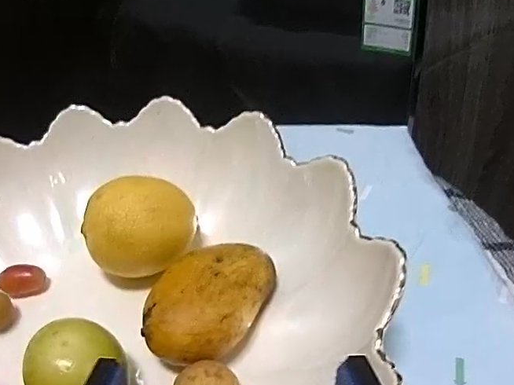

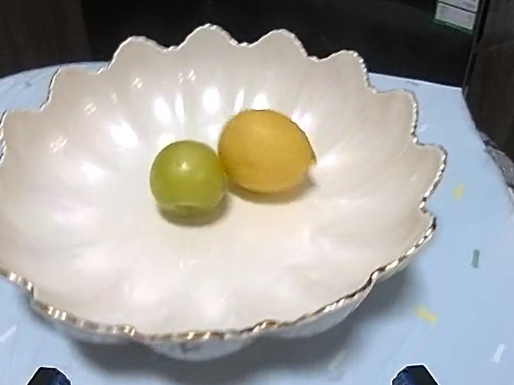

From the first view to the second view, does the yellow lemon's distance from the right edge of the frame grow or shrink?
Shrink.

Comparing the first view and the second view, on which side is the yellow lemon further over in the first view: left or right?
Left.

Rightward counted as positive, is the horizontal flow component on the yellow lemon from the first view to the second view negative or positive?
Positive.

